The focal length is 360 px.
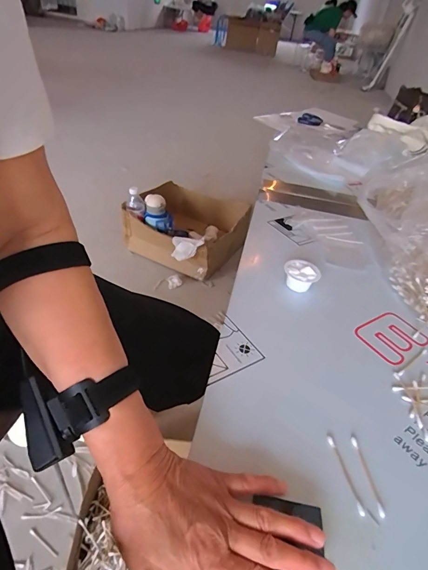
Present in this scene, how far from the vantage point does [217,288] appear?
123.7cm

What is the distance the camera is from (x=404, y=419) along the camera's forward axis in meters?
0.390

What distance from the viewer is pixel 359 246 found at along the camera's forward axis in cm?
65.0

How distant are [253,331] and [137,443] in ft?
0.768

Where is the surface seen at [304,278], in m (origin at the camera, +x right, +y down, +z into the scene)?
(0.132, -0.009, 0.525)

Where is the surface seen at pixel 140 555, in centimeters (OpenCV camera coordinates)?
(-5.0, 18.4, 24.4)

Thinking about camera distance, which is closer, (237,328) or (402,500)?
(402,500)

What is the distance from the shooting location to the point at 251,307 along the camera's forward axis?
0.506 metres

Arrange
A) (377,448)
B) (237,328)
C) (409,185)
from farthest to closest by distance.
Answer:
(409,185)
(237,328)
(377,448)

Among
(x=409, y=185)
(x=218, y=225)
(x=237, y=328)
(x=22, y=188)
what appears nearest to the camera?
(x=22, y=188)

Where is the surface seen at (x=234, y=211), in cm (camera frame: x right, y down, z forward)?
(7.9, -28.7, 140.4)

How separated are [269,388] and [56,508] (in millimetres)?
546

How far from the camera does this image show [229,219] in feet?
4.649

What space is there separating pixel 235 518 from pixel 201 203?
1280 mm

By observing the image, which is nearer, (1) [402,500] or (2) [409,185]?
(1) [402,500]

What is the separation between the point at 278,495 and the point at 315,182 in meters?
0.770

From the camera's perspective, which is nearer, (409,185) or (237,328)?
(237,328)

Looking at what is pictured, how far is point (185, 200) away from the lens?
147.9 cm

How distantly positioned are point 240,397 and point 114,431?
0.536 ft

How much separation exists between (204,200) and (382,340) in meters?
1.077

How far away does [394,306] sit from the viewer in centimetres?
53.9

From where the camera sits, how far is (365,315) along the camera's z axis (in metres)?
0.523

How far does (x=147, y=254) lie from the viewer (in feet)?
4.332
